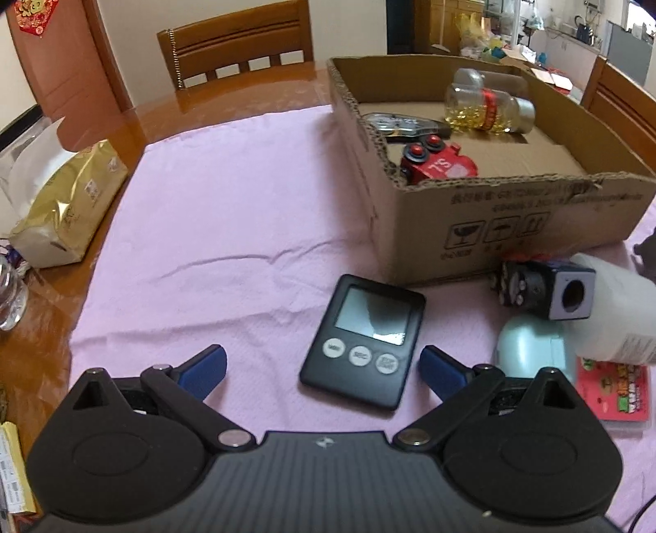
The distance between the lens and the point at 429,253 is 15.1 cm.
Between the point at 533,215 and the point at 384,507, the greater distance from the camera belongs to the point at 533,215.
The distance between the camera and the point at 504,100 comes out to 22.5 cm.
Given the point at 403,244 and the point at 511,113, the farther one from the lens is the point at 511,113.
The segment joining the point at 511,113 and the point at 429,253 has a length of 21.4 cm.
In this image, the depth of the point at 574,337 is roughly 12.6 cm.
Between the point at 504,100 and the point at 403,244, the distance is 22.5 cm.
